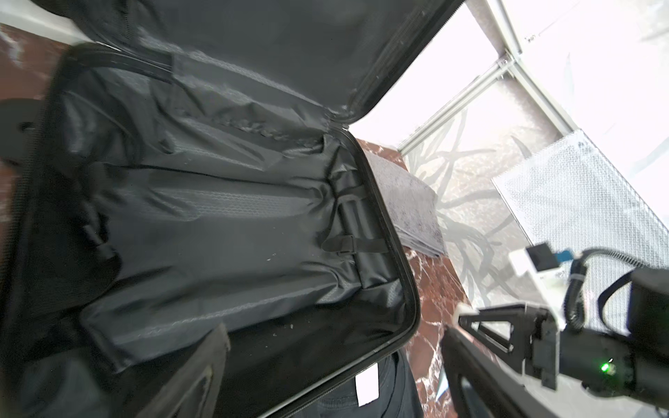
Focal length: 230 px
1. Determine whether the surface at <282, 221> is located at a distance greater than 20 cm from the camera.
yes
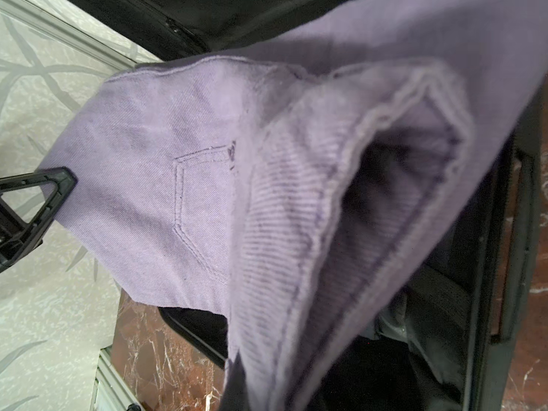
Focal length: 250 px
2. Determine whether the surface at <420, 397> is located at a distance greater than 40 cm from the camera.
no
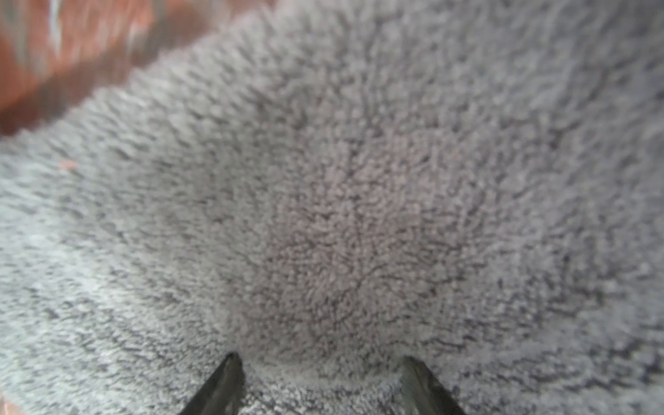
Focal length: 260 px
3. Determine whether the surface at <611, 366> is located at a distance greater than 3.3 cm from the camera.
yes
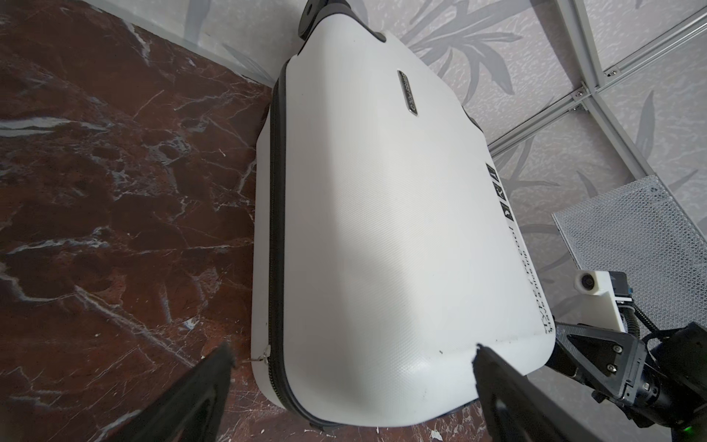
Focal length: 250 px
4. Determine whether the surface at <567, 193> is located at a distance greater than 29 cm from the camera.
yes
